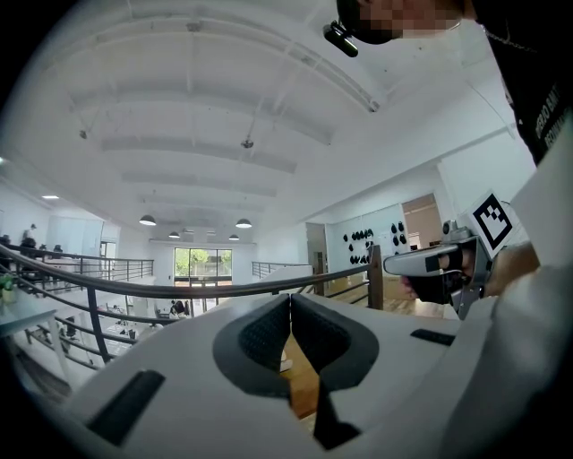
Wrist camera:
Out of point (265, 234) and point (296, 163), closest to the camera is point (296, 163).
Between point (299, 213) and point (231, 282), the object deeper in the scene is point (231, 282).
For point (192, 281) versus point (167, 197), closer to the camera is point (167, 197).
